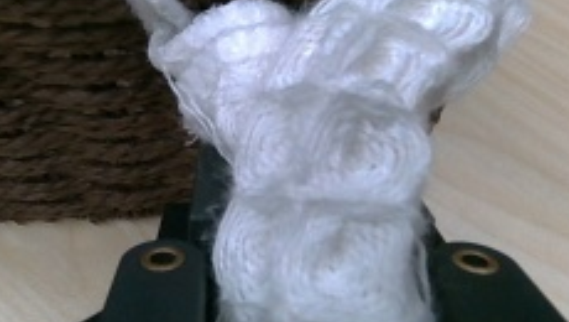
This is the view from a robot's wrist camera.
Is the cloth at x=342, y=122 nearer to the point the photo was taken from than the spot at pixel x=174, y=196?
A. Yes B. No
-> A.
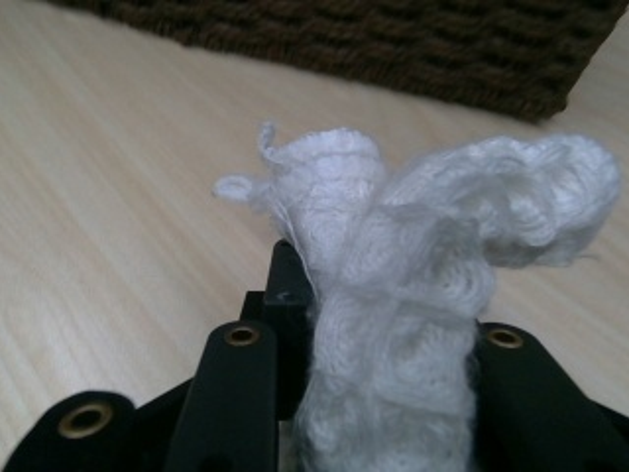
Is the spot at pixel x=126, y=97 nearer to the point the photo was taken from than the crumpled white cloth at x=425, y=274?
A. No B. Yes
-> A.
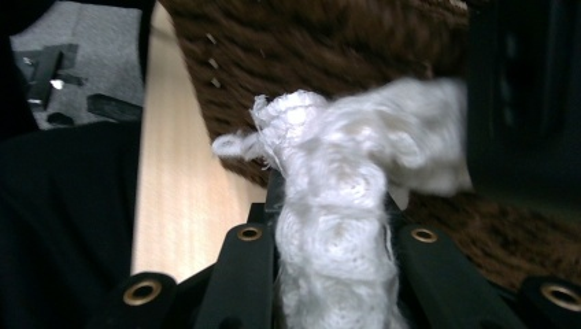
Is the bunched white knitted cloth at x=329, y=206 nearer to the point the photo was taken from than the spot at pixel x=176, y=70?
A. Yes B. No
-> A.
